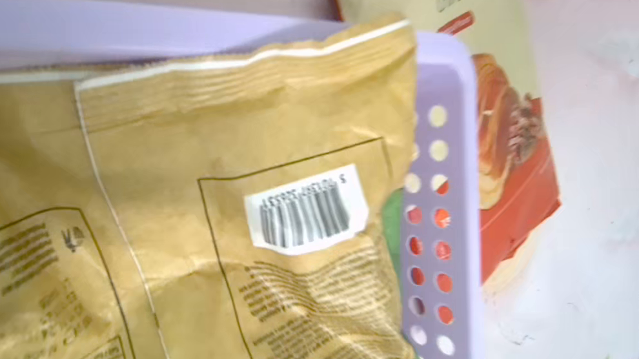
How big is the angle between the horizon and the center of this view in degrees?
51
